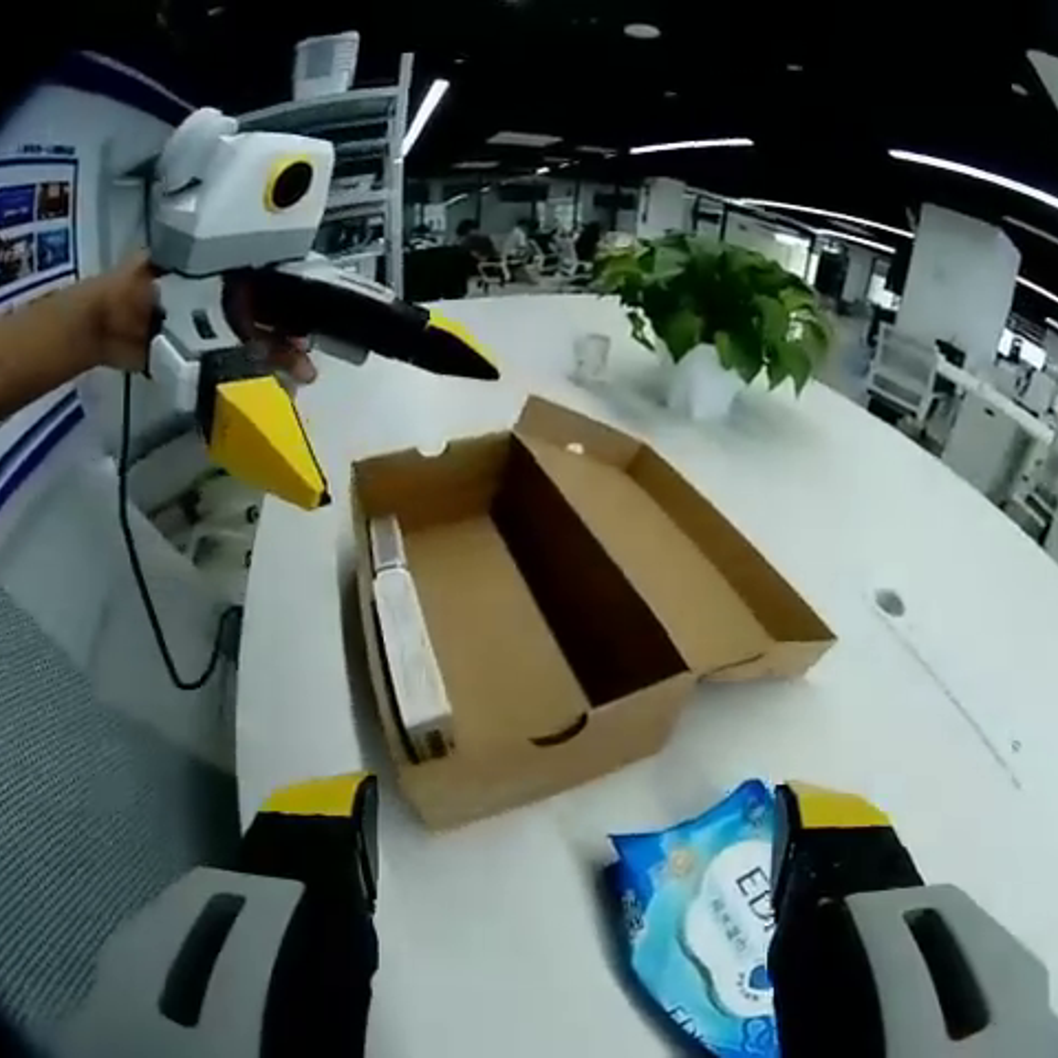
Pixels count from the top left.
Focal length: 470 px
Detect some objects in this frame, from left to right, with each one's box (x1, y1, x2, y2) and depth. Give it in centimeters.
1. metal shelf: [324, 190, 390, 223]; 141.3 cm
2. brown cardboard box: [353, 399, 835, 827]; 34.1 cm
3. white small box: [370, 516, 406, 573]; 37.8 cm
4. white small box: [373, 569, 454, 760]; 22.7 cm
5. white chair: [474, 258, 511, 293]; 445.5 cm
6. green potted plant: [593, 234, 831, 419]; 55.6 cm
7. blue plastic packet: [608, 780, 780, 1058]; 18.6 cm
8. white chair: [866, 326, 939, 428]; 230.4 cm

